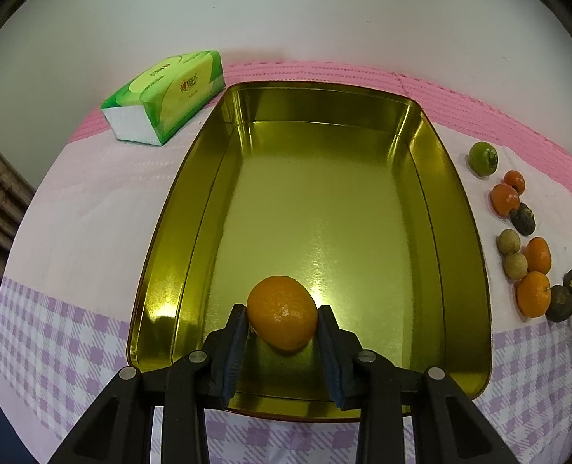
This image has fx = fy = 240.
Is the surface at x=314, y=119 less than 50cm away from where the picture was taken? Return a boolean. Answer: True
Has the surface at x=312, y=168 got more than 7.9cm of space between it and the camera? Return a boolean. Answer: True
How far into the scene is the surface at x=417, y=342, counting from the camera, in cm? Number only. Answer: 12.5
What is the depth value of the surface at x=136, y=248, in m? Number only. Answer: 0.163
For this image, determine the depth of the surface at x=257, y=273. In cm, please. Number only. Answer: 15.2
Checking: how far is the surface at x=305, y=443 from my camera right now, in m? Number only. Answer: 0.097
